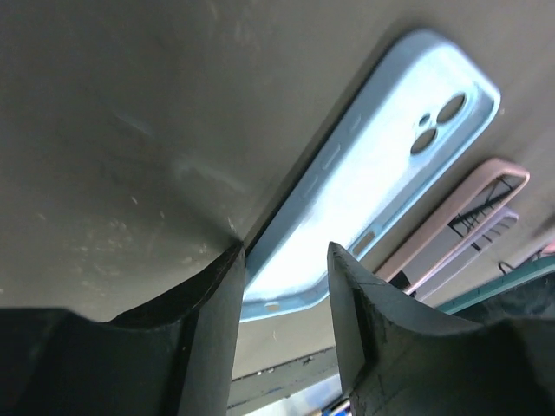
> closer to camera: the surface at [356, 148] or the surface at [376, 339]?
The surface at [376, 339].
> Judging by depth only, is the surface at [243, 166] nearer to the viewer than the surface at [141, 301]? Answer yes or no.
Yes.
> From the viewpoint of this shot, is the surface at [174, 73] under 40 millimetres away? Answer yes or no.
No.
